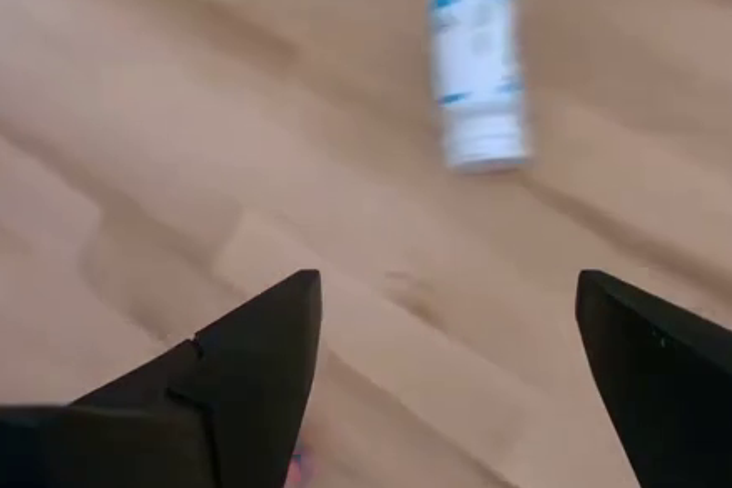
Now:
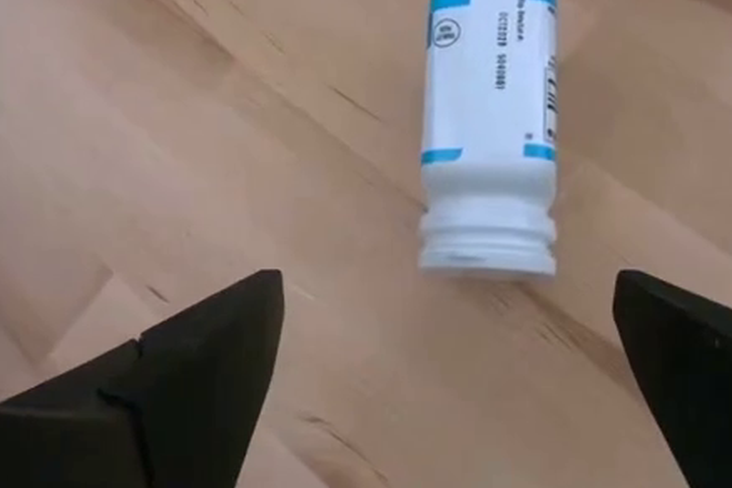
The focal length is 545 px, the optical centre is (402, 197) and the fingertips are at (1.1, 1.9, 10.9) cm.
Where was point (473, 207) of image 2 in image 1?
[477, 125]
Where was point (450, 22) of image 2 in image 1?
[446, 15]
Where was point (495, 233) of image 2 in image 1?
[492, 138]
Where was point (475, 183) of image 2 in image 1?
[475, 111]
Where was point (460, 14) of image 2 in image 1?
[452, 9]
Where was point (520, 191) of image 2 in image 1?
[502, 111]
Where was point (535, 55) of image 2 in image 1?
[500, 30]
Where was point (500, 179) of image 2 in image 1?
[489, 106]
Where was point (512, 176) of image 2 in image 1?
[496, 103]
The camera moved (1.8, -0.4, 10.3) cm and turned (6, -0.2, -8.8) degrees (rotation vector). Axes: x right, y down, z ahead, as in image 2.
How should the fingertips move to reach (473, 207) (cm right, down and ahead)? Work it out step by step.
Match in image 1: (477, 125)
Lens distortion: small, but the point shifts too little to triangulate reliably
Estimated depth ≈ 14.1 cm
Right of the camera = (x - centre x) * depth / focal length = (473 - 402) * 14.1 / 545 = 1.8 cm
Down from the camera = (y - centre y) * depth / focal length = (207 - 197) * 14.1 / 545 = 0.3 cm
From the fingertips = (right, down, depth) - fingertips = (1.8, 0.3, 14.1) - (1.1, 1.9, 10.9) = (0.7, -1.6, 3.2) cm
Between the fingers? no
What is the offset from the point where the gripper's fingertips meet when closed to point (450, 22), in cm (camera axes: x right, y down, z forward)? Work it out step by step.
Match in image 1: (446, 15)
Lens distortion: small
Without the rotation = (446, 15) rotated by (-6, 0.2, 8.8) degrees = (469, 85)
Shift in y = 85 - 22 = 63 px
Pixels from centre = 85 - 197 = -112 px
Depth = (focal length * move down - pixels from centre * move ahead) / shift = (545 * (-0.4) - (-112) * 10.3) / 63 = (-218 - (-1153.6)) / 63 = 935.6 / 63 = 14.9 cm
Right of the camera = (x - centre x) * depth / focal length = (450 - 402) * 14.9 / 545 = 1.3 cm
Down from the camera = (y - centre y) * depth / focal length = (22 - 197) * 14.9 / 545 = -4.8 cm
From the fingertips = (right, down, depth) - fingertips = (1.3, -4.8, 14.9) - (1.1, 1.9, 10.9) = (0.2, -6.7, 4.0) cm
Between the fingers? no
